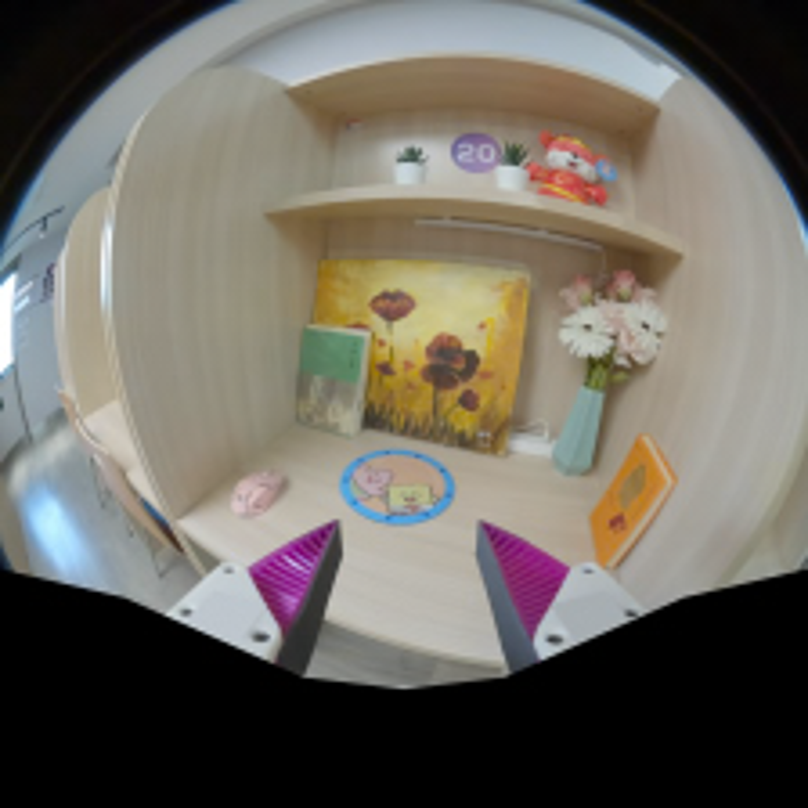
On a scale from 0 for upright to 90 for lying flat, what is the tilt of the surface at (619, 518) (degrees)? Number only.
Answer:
7
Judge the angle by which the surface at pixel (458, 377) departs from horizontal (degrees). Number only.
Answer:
78
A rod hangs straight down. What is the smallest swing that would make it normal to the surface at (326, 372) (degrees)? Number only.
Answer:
76
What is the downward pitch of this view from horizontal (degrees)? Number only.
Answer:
26
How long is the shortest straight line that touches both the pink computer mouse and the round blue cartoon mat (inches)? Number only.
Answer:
4.1
